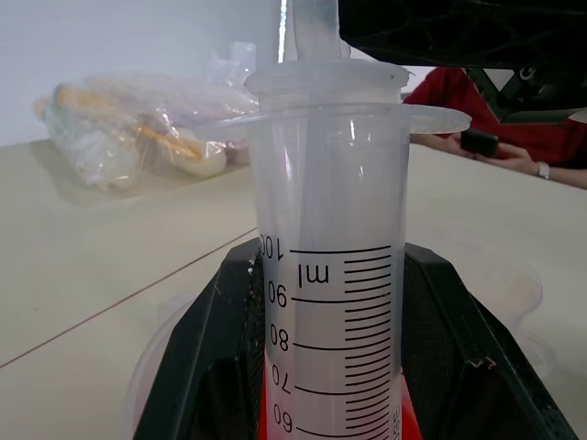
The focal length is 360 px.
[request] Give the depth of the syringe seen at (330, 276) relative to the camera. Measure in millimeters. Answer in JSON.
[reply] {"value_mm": 75}
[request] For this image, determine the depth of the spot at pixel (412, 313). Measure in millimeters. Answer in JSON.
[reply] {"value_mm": 78}
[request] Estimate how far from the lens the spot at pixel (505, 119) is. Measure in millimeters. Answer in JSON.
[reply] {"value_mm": 108}
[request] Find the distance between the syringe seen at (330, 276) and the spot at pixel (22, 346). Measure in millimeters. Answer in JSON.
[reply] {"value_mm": 224}
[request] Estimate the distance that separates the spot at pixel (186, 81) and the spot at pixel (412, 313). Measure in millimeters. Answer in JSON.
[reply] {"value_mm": 507}
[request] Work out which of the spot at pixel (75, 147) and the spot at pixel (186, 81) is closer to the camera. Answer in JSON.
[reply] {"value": "spot at pixel (75, 147)"}
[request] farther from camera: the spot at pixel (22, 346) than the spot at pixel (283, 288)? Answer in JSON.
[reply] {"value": true}
